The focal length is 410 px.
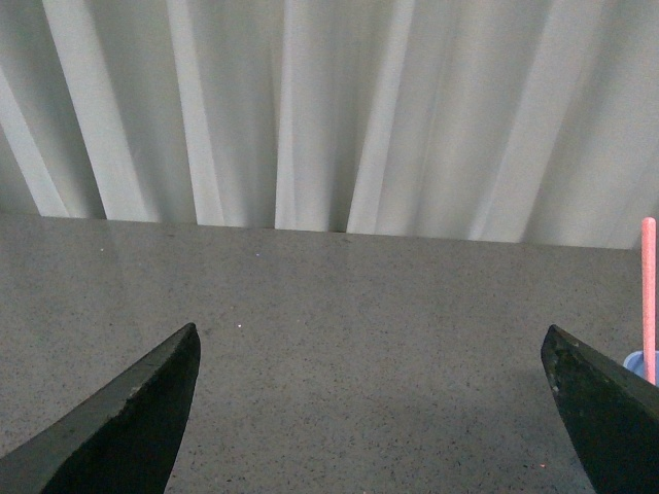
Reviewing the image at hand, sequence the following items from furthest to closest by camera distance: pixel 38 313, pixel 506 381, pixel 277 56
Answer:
pixel 277 56 → pixel 38 313 → pixel 506 381

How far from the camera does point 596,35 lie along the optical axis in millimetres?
499

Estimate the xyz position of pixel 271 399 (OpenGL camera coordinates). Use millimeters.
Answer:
(-57, -143, -401)

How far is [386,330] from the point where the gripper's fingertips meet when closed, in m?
0.397

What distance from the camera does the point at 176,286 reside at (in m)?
0.551

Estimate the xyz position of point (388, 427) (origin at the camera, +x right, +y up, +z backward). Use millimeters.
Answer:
(55, -161, -377)

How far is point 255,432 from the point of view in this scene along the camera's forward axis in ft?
1.210

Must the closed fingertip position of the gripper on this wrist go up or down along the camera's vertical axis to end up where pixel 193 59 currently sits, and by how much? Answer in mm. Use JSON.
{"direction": "up", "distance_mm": 271}

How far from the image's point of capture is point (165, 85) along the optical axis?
584mm

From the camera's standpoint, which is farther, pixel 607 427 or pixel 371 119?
pixel 371 119

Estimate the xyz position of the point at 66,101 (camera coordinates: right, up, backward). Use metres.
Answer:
(-0.399, 0.230, -0.617)

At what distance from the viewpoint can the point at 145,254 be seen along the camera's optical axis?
61.7 cm

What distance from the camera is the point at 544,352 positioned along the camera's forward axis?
0.325 ft

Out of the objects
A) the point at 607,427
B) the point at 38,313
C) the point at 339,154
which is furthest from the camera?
the point at 339,154

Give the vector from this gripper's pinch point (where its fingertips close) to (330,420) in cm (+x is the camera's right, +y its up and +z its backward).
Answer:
(-0.8, -13.5, -28.0)

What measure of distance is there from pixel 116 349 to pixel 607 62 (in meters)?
0.689

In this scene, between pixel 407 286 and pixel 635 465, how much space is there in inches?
19.48

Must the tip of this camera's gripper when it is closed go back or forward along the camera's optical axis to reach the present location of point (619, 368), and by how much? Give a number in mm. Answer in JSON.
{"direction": "back", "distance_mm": 20}

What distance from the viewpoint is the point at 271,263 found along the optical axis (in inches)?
23.80

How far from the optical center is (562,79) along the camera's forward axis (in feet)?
1.707

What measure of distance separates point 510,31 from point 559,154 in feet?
0.645

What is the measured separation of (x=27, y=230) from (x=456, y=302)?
2.271 feet

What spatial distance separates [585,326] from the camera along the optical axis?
0.503 metres

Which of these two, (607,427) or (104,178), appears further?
(104,178)

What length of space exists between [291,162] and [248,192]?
11.1 cm

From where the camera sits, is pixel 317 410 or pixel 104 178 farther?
pixel 104 178

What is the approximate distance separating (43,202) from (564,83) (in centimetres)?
81.9
